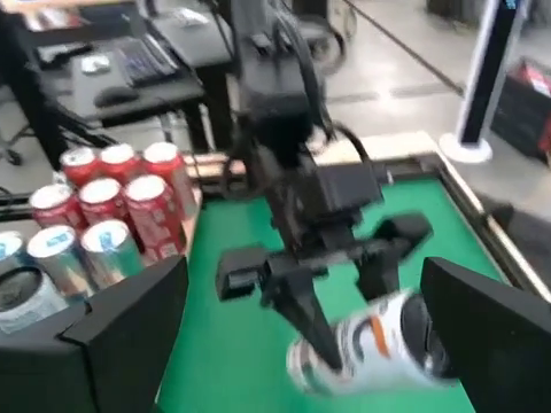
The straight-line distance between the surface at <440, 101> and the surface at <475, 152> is 0.7 m.
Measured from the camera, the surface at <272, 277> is 0.3 m away.
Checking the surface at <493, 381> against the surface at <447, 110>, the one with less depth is the surface at <493, 381>.
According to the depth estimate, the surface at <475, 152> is 2.3 m from the camera.
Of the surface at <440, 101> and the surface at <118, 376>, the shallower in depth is the surface at <118, 376>.
